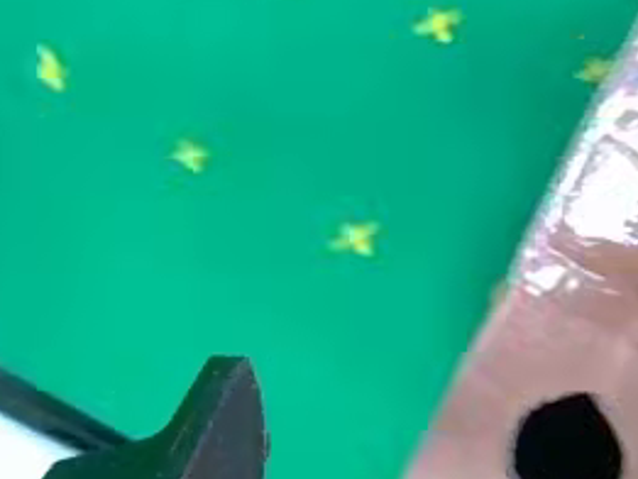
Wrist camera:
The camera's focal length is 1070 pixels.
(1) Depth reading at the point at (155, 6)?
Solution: roughly 17.8in
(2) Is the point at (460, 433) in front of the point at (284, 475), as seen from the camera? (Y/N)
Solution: Y
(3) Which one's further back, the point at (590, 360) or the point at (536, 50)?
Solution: the point at (536, 50)
